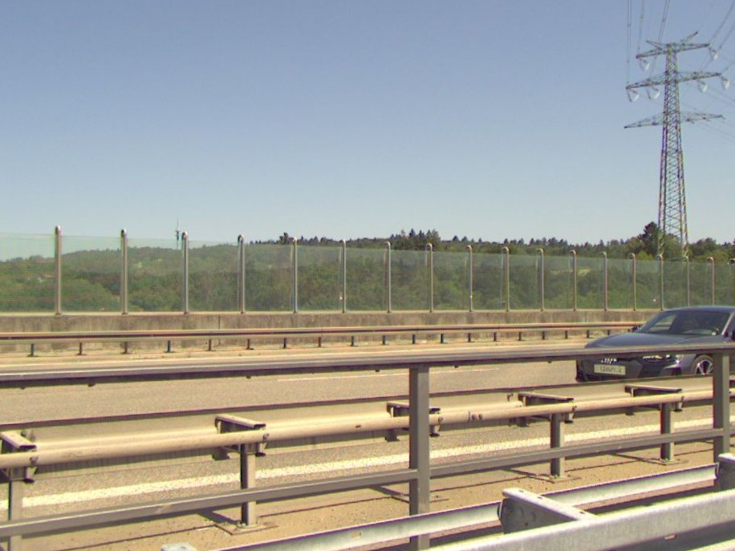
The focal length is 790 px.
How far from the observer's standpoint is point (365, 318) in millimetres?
28705

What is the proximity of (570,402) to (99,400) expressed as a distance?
7.44 m

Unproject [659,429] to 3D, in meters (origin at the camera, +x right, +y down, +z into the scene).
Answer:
(2.99, 1.53, 8.43)

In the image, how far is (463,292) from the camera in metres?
31.8

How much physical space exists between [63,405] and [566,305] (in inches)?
1081

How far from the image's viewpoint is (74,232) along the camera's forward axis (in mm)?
22572

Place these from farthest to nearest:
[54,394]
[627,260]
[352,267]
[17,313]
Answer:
[627,260] > [352,267] > [17,313] > [54,394]

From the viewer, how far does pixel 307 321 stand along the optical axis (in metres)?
27.3

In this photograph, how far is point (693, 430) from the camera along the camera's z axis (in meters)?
8.31

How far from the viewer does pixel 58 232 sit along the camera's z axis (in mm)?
22416

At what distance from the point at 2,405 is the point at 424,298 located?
21.6 metres

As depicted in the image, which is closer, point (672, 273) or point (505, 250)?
point (505, 250)

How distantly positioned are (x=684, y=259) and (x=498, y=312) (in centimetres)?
1272

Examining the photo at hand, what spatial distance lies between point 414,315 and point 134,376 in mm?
16632

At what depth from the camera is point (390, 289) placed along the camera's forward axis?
2945 cm

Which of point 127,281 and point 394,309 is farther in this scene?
point 394,309

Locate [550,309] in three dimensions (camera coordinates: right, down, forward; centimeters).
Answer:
(768, 139, 3428)

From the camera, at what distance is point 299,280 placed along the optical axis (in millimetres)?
27414

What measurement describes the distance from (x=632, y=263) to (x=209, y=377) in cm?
2765

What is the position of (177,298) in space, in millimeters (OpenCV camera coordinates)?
(-6067, 718, 24834)

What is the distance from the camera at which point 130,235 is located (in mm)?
23688

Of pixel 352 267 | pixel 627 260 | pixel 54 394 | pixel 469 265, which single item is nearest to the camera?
pixel 54 394
